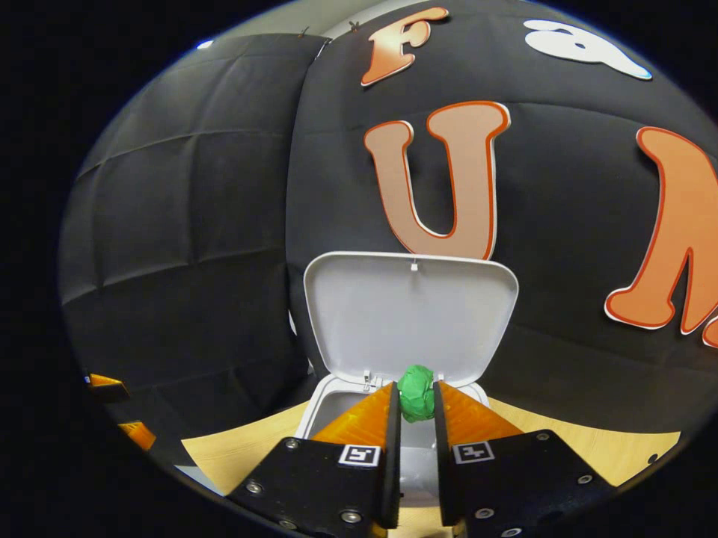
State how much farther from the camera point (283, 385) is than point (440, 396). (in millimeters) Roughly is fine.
624 mm

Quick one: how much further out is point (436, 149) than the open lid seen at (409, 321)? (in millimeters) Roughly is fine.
125 mm

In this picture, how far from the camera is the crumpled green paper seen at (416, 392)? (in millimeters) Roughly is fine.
115 mm

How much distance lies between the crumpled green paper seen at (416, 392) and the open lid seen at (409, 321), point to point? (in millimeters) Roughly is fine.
122 mm

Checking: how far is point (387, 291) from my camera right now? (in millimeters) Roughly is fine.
221 mm

